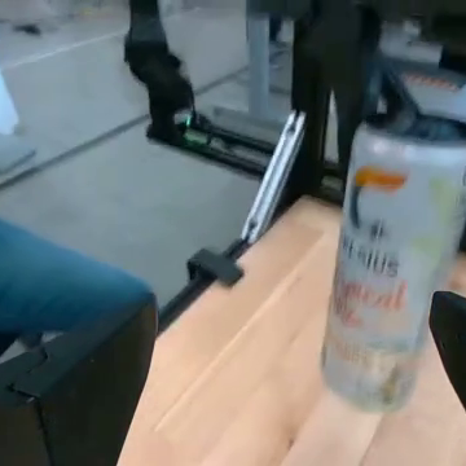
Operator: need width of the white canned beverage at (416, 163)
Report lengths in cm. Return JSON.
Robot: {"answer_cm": 5.4}
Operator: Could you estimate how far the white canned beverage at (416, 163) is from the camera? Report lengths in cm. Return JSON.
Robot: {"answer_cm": 17.1}
